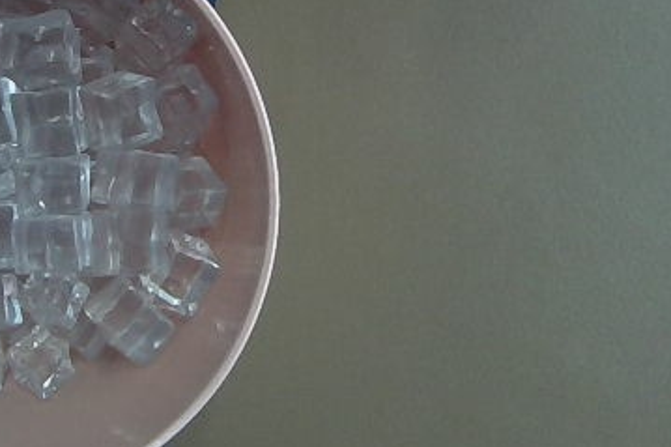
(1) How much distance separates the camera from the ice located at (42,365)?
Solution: 0.332 meters.
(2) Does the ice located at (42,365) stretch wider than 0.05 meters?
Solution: No.
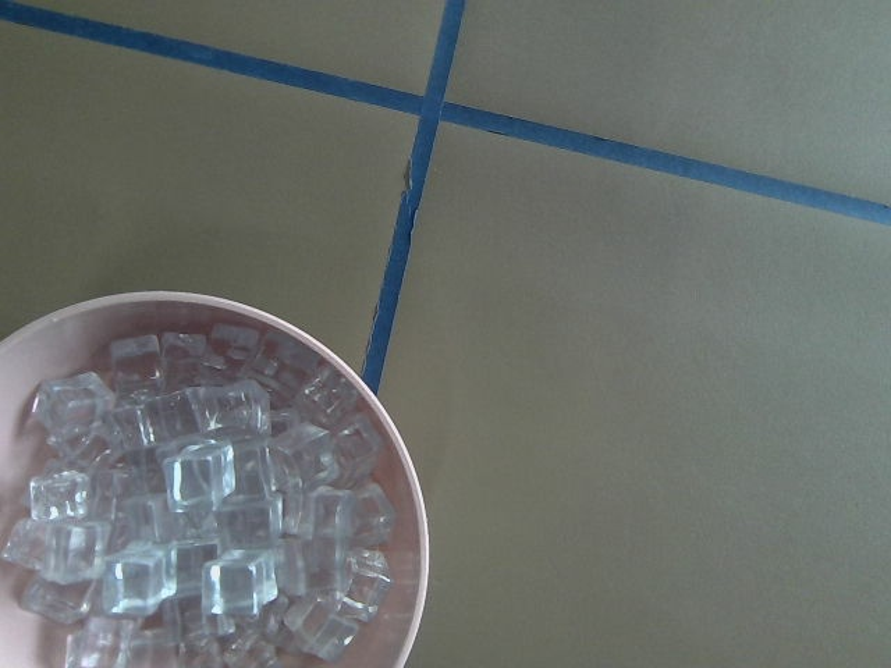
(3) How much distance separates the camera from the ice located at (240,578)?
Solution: 0.287 meters.
